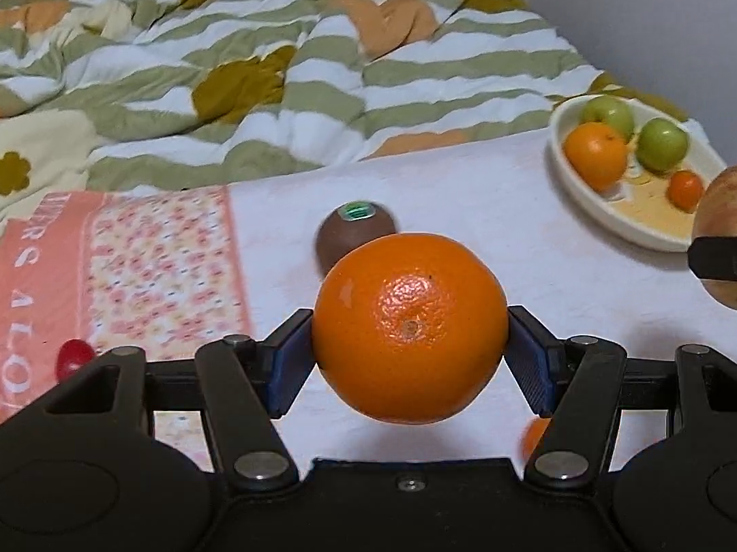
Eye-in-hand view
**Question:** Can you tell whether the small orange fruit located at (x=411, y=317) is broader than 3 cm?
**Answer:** Yes

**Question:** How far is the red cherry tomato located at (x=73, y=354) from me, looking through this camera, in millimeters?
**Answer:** 235

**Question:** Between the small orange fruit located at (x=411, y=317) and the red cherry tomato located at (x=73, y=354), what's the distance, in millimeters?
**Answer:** 229

